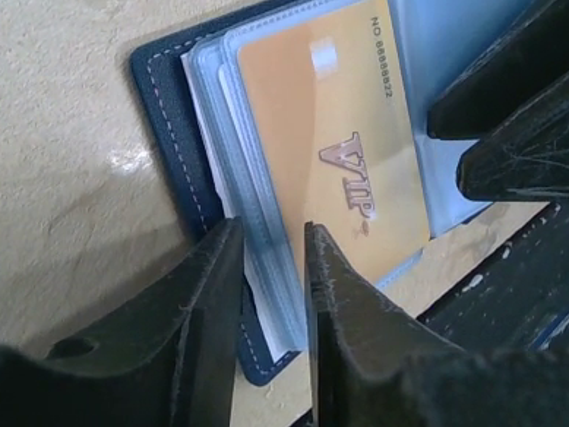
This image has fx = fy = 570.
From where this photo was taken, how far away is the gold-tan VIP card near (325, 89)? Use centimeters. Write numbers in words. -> sixteen centimetres
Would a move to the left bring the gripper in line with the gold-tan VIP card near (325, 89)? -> no
